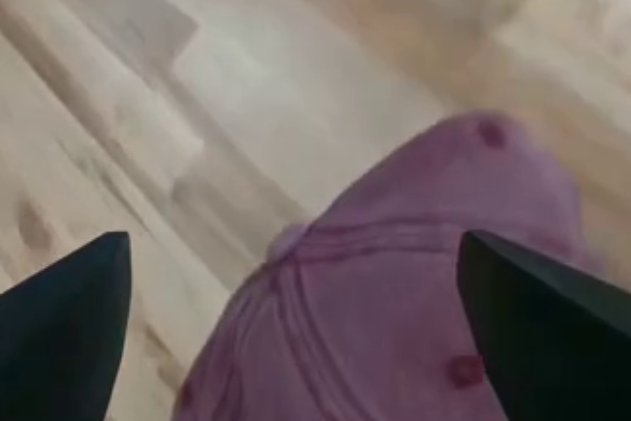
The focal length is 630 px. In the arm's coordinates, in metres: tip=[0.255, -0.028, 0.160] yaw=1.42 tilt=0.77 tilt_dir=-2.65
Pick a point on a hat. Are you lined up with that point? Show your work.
Hat: at (400, 331)
Going straight down, the gripper lands at: (423, 271)
Error right in the picture ~ -0.007 m
Error up in the picture ~ -0.016 m
Picture right, in the arm's axes = (cos(yaw), sin(yaw)) = (cos(1.42), sin(1.42)) = (0.150, 0.989)
Picture up, in the arm's axes = (-sin(yaw), cos(yaw)) = (-0.989, 0.150)
Move = error right * picture right + error up * picture up = -0.007 * (0.150, 0.989) + (-0.016) * (-0.989, 0.150) = (0.015, -0.009) m
Goal = tip + move = (0.255, -0.028) + (0.015, -0.009) = (0.270, -0.037) m
Length of the move = sqrt(0.015**2 + (-0.009)**2) = 0.017 m
Lined up (within 0.02 m)? 0.017 < 0.02, so yes
